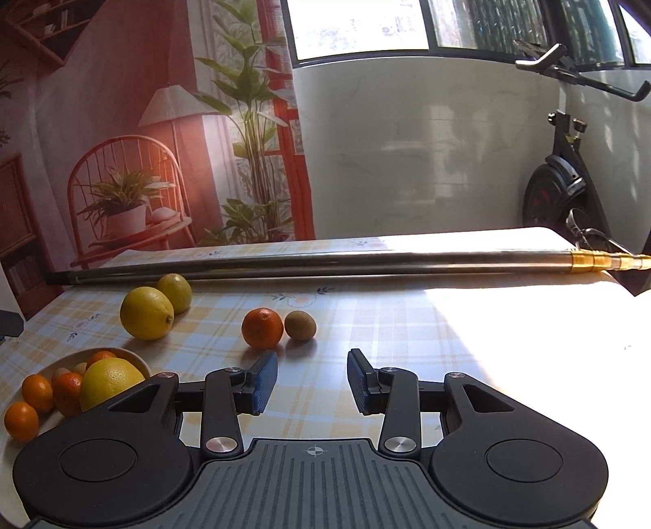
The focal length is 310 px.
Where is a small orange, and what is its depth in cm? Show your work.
Position in the image: (263, 329)
Opposite edges: (241, 328), (283, 328)
Apparent size = 283 - 241 = 42 px
Actual size ≈ 3.6 cm
Depth = focal length * actual size / apparent size = 310 * 3.6 / 42 = 26.6 cm
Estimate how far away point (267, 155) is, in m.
1.059
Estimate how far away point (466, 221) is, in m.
1.305
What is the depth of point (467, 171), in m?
1.195
